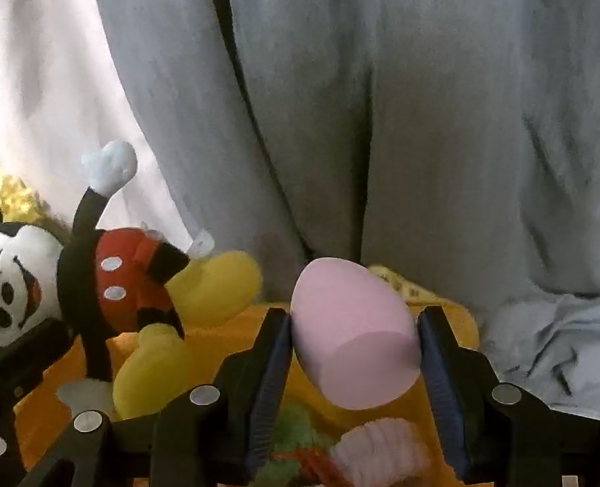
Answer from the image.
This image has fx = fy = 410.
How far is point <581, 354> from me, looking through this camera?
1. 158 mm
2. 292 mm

2

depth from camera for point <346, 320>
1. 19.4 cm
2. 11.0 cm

2

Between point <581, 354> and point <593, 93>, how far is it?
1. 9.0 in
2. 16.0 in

1

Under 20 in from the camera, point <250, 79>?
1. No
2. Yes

2

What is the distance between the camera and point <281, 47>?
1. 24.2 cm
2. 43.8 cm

1

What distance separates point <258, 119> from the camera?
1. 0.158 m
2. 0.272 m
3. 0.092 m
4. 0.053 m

2

